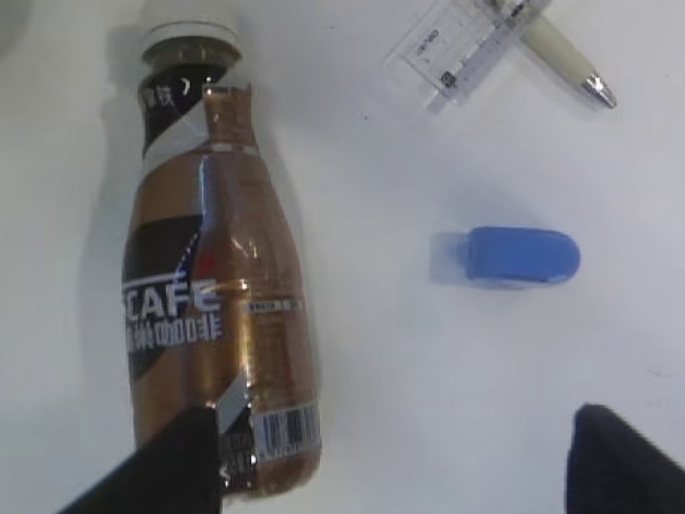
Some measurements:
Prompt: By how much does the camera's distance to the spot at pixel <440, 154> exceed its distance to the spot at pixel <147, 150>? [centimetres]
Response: The spot at pixel <440, 154> sits 4.5 cm further back.

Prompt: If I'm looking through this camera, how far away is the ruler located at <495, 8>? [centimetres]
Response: It's 29.1 cm away.

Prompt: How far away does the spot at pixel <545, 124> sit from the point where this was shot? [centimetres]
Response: The spot at pixel <545, 124> sits about 29.7 cm away.

